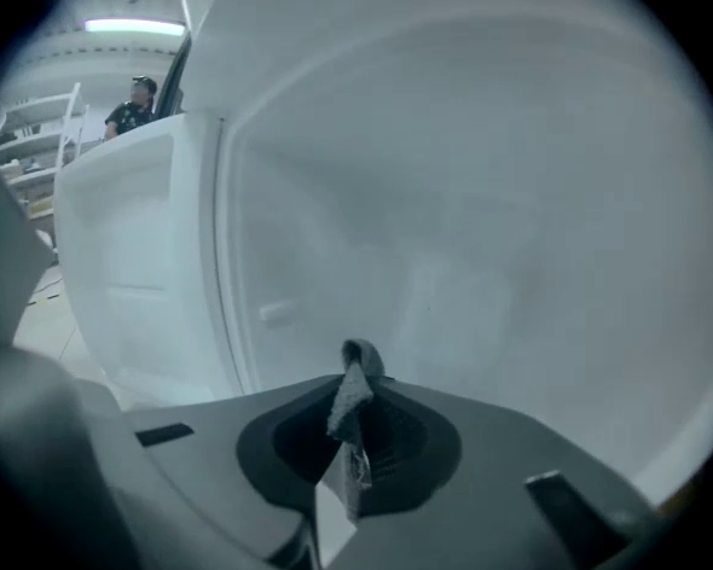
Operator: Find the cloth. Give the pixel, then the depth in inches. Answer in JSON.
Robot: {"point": [353, 384], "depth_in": 3.6}
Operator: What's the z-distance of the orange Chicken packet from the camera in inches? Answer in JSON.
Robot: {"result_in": null}
